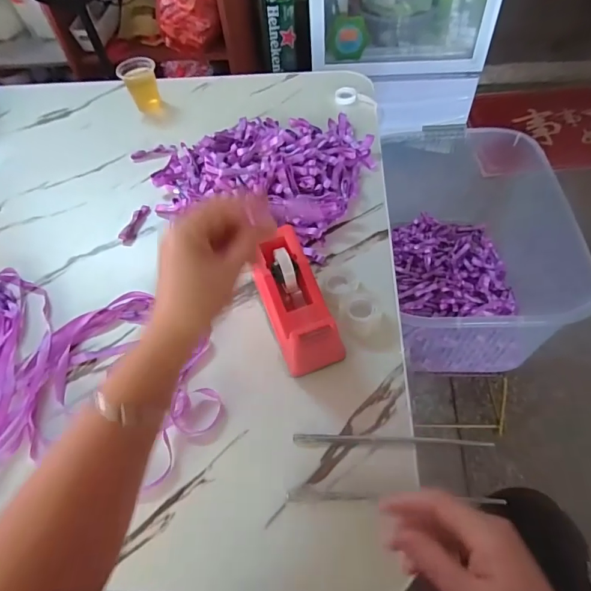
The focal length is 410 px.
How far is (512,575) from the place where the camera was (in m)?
0.248

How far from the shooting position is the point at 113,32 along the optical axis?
5.504 feet

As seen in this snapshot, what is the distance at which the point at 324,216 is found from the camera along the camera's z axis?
1.747 feet

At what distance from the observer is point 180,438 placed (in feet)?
1.298

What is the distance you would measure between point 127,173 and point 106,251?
0.504 feet

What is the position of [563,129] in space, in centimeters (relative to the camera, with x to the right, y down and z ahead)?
(118.9, -73.7, 181.5)

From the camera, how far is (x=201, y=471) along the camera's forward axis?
1.246 ft

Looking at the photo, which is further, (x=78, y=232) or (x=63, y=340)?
(x=78, y=232)

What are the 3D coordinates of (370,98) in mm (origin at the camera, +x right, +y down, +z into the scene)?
(129, -341, 707)

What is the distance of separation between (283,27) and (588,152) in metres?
1.420

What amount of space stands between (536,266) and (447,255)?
18.1cm

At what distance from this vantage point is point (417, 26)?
1659 millimetres

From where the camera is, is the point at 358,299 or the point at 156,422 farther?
the point at 358,299

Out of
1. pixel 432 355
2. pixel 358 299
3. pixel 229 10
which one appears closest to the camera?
pixel 358 299

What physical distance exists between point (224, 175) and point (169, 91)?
0.341m

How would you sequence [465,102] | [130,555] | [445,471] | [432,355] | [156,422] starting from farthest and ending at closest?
1. [465,102]
2. [445,471]
3. [432,355]
4. [130,555]
5. [156,422]

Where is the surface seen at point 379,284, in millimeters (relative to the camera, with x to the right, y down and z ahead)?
(98, -13, 480)

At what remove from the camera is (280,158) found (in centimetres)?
55.3

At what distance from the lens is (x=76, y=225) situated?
603 mm

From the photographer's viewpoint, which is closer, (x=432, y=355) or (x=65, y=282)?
(x=65, y=282)

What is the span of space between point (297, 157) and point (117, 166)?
11.74 inches

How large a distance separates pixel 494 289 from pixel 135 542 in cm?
80.3

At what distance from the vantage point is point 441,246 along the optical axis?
38.62 inches
